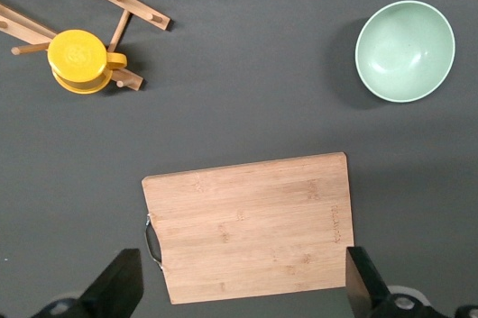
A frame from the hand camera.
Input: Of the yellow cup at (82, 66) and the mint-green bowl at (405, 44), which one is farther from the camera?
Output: The mint-green bowl.
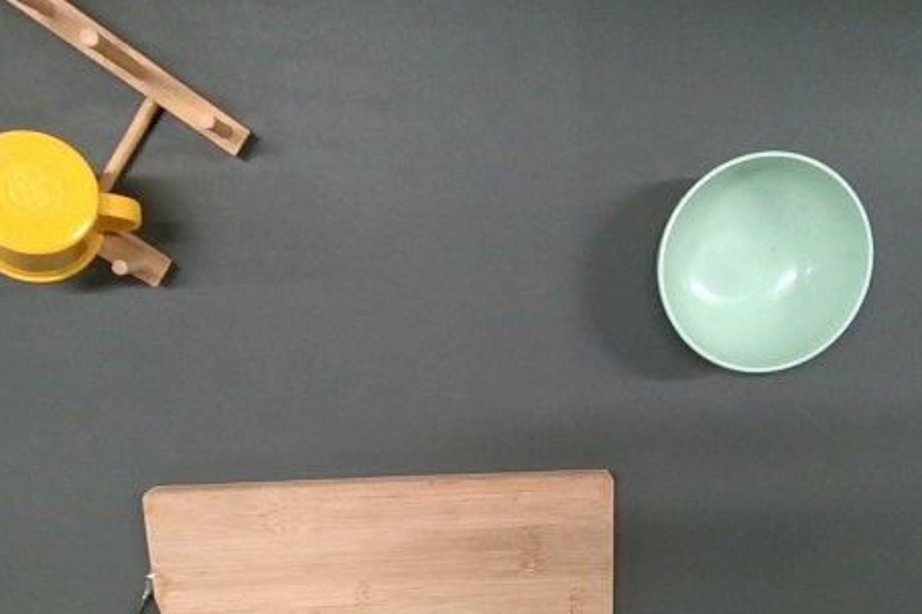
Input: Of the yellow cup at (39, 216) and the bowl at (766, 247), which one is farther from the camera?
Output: The bowl.
